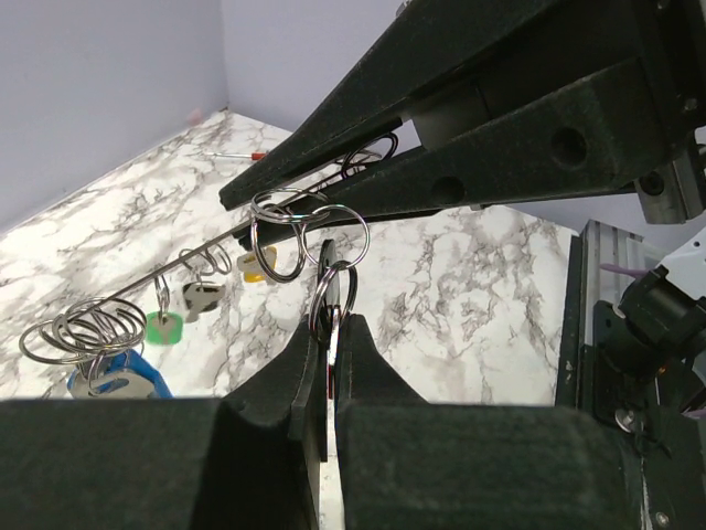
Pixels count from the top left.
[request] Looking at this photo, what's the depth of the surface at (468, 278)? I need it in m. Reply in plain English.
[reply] Roughly 0.616m from the viewpoint.
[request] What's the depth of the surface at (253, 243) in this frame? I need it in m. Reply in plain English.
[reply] The depth is 0.144m.
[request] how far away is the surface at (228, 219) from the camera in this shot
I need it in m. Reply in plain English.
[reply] 0.637m from the camera.
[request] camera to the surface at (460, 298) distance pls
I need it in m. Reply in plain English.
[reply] I'd estimate 0.585m.
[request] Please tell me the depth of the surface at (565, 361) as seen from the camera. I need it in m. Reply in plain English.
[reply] Around 0.531m.
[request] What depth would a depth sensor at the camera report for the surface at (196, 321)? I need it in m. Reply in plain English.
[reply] It's roughly 0.497m from the lens.
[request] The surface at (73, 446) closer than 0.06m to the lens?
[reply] Yes.
